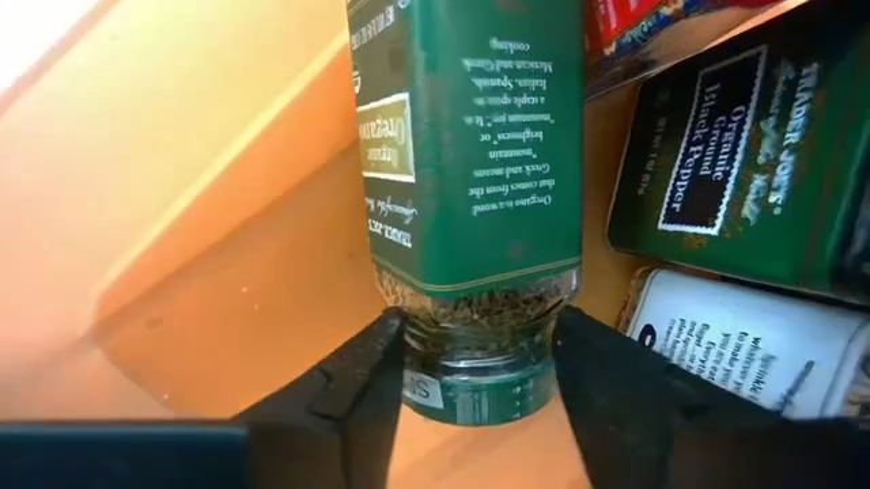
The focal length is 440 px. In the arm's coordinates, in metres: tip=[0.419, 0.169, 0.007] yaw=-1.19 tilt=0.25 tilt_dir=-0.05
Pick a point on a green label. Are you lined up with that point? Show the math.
Green label: pixel (462, 162)
Where the gripper would land: (479, 325)
Gap right in the picture: about -0.009 m
Gap up in the picture: about 0.038 m
Picture right, in the arm's axes = (cos(yaw), sin(yaw)) = (cos(-1.19), sin(-1.19)) = (0.372, -0.928)
Picture up, in the arm's axes = (-sin(yaw), cos(yaw)) = (0.928, 0.372)
Move = gap right * picture right + gap up * picture up = -0.009 * (0.372, -0.928) + 0.038 * (0.928, 0.372) = (0.032, 0.022) m
Goal = tip + move = (0.419, 0.169) + (0.032, 0.022) = (0.451, 0.191) m
Length of the move = sqrt(0.032^2 + 0.022^2) = 0.039 m
Lined up (within 0.02 m)? 0.039 >= 0.02, so no
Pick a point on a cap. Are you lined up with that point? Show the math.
Cap: pixel (481, 397)
Where the gripper would land: (479, 325)
Gap right in the picture: about -0.003 m
Gap up in the picture: about -0.011 m
Picture right, in the arm's axes = (cos(yaw), sin(yaw)) = (cos(-1.19), sin(-1.19)) = (0.372, -0.928)
Picture up, in the arm's axes = (-sin(yaw), cos(yaw)) = (0.928, 0.372)
Move = gap right * picture right + gap up * picture up = -0.003 * (0.372, -0.928) + (-0.011) * (0.928, 0.372) = (-0.011, -0.001) m
Goal = tip + move = (0.419, 0.169) + (-0.011, -0.001) = (0.408, 0.168) m
Length of the move = sqrt((-0.011)^2 + (-0.001)^2) = 0.011 m
Lined up (within 0.02 m)? 0.011 < 0.02, so yes
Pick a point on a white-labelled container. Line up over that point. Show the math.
White-labelled container: pixel (736, 345)
Where the gripper would land: (479, 325)
Gap right in the picture: about 0.051 m
Gap up in the picture: about 0.000 m
Picture right, in the arm's axes = (cos(yaw), sin(yaw)) = (cos(-1.19), sin(-1.19)) = (0.372, -0.928)
Picture up, in the arm's axes = (-sin(yaw), cos(yaw)) = (0.928, 0.372)
Move = gap right * picture right + gap up * picture up = 0.051 * (0.372, -0.928) + 0.000 * (0.928, 0.372) = (0.019, -0.047) m
Goal = tip + move = (0.419, 0.169) + (0.019, -0.047) = (0.438, 0.122) m
Length of the move = sqrt(0.019^2 + (-0.047)^2) = 0.051 m
Lined up before the move (within 0.02 m)? 0.051 >= 0.02, so no
